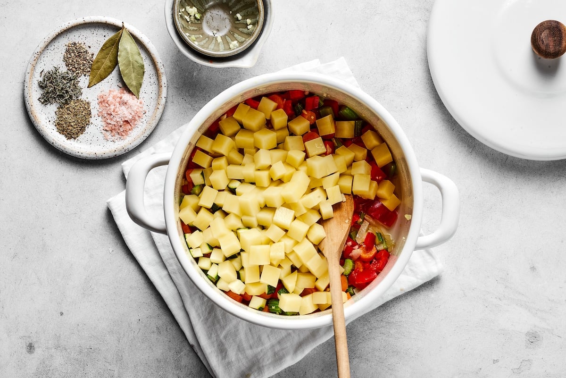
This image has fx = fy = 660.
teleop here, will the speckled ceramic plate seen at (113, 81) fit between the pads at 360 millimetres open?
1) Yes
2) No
1)
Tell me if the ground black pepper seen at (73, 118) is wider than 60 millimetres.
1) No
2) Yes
1)
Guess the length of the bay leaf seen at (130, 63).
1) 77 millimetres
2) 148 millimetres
1)
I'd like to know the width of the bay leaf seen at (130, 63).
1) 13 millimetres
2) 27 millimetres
2)
